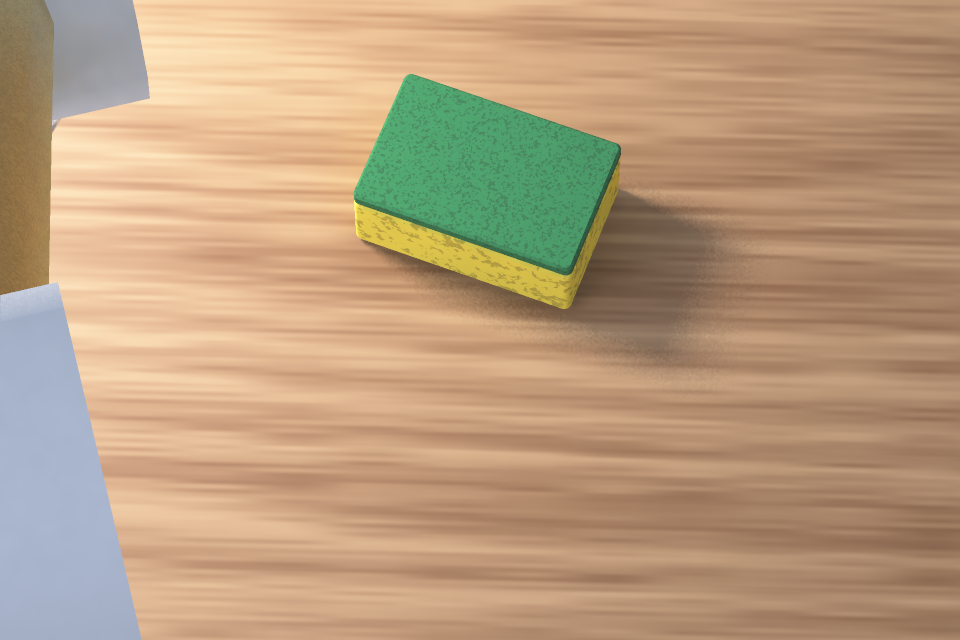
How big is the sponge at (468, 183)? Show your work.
Actual size ≈ 9.1 cm
Endpoints: (372, 150), (601, 230)
Size in the image = √((601 − 372)² + (230 − 150)²) = 243 px
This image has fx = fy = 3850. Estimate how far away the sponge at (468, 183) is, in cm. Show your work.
Depth = focal length × actual size ÷ size in the image = 3850 × 9.1 ÷ 243 = 144.2 cm
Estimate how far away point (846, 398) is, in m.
1.45
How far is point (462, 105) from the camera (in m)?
1.46
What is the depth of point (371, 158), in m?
1.45
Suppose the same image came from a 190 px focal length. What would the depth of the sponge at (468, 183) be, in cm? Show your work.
Depth = focal length × actual size ÷ size in the image = 190 × 9.1 ÷ 243 = 7.1 cm
